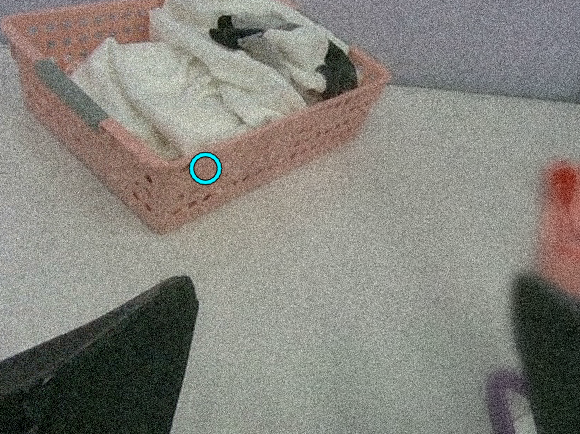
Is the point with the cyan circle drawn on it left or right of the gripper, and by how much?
Left: 4.5 inches.
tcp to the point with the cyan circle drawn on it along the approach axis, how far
About 8.4 inches.
